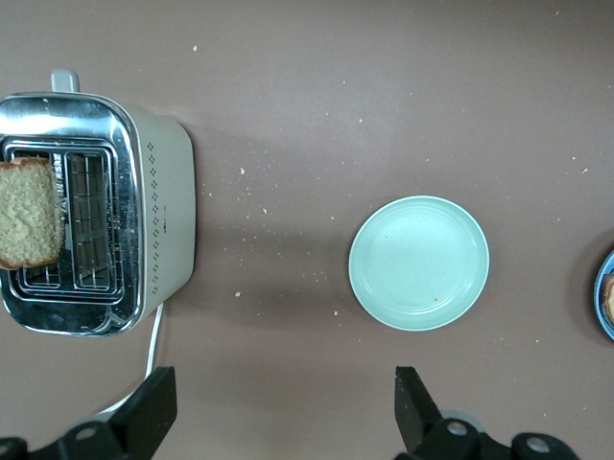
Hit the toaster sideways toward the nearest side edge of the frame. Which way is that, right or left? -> Left
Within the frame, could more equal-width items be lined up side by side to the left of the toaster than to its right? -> No
